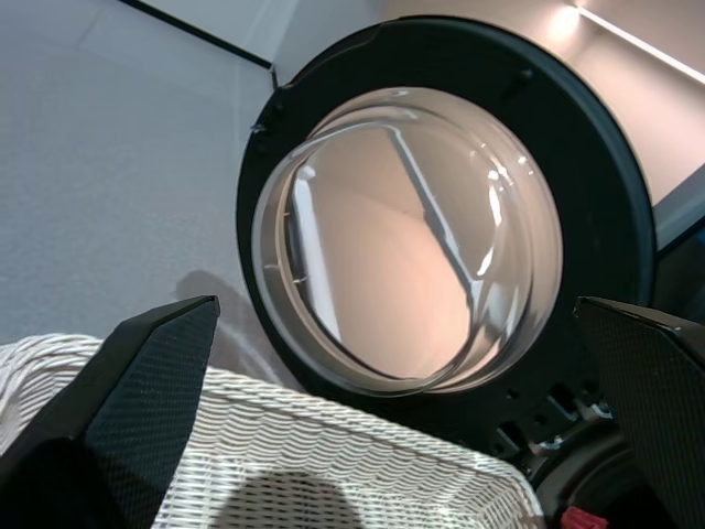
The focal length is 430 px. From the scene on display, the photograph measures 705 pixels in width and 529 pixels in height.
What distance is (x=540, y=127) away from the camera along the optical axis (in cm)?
29.8

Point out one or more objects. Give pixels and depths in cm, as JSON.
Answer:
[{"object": "swung-open porthole door", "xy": [408, 244], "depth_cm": 35.4}]

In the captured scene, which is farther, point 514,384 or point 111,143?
point 111,143

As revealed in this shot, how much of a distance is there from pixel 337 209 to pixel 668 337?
12.38 inches

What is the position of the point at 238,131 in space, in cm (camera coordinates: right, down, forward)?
(-29.7, -37.4, 116.6)

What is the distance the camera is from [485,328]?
34.1 centimetres

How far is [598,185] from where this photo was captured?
0.950 feet

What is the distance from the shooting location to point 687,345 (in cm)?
7.5

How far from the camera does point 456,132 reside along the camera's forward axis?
1.034 ft

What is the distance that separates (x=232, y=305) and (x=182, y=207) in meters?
0.25

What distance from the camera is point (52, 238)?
2.177ft

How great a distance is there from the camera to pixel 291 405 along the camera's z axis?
258mm

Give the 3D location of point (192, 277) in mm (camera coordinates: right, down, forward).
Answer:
(-274, 15, 756)

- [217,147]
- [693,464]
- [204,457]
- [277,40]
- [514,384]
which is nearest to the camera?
[693,464]

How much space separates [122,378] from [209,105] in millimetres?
1257

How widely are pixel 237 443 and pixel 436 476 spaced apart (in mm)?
167

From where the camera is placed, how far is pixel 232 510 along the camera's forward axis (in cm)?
25.8

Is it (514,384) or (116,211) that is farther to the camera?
(116,211)
